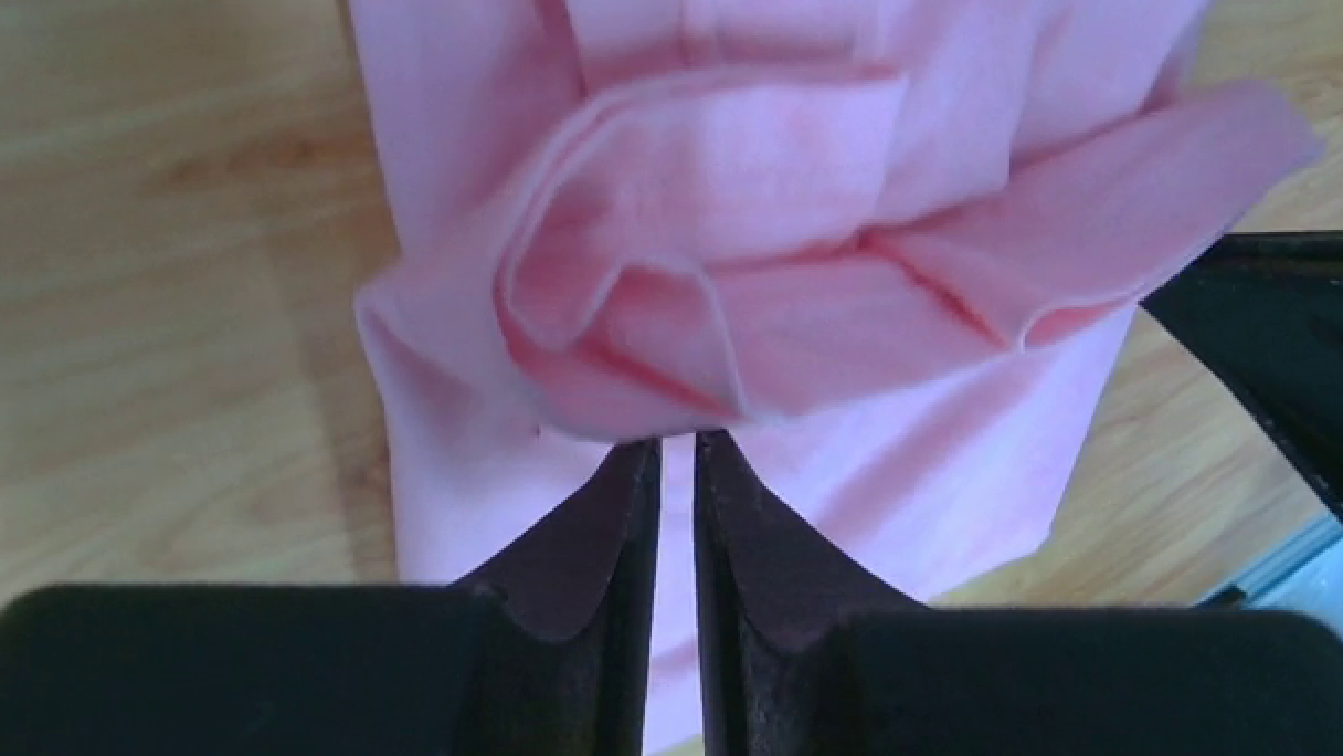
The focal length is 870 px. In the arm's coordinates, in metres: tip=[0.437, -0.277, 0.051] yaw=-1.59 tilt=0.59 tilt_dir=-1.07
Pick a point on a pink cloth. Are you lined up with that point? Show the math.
Pink cloth: pixel (787, 131)
Going straight down, the gripper lands at: (587, 331)
Offset right in the image: about 0.026 m
Offset up in the image: about 0.048 m
Image right, in the arm's axes = (cos(yaw), sin(yaw)) = (cos(-1.59), sin(-1.59)) = (-0.019, -1.000)
Image up, in the arm's axes = (-sin(yaw), cos(yaw)) = (1.000, -0.019)
Move = offset right * image right + offset up * image up = 0.026 * (-0.019, -1.000) + 0.048 * (1.000, -0.019) = (0.048, -0.027) m
Target = tip + move = (0.437, -0.277) + (0.048, -0.027) = (0.485, -0.304) m
Length of the move = sqrt(0.048^2 + (-0.027)^2) = 0.055 m
Lined up (within 0.02 m)? 0.055 >= 0.02, so no
